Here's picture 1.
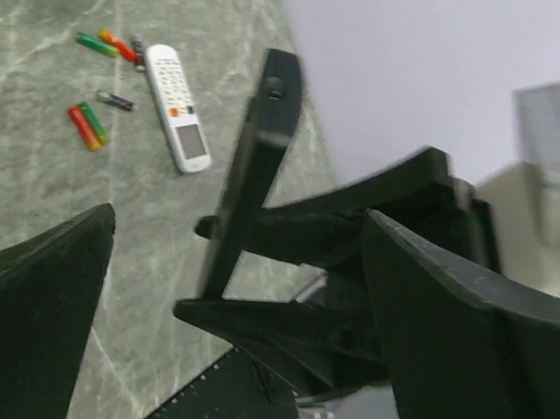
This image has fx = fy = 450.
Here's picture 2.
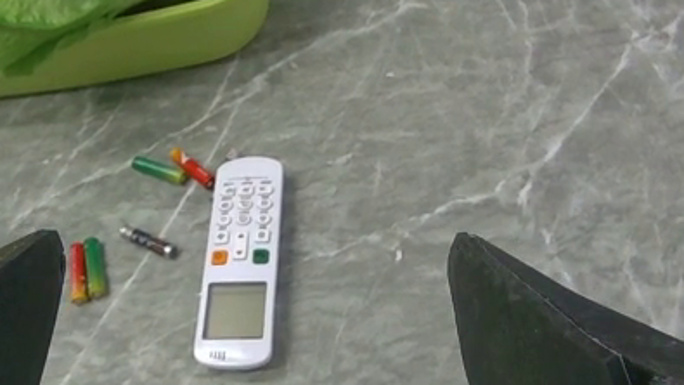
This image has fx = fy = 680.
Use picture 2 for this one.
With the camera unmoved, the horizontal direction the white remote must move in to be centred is right.
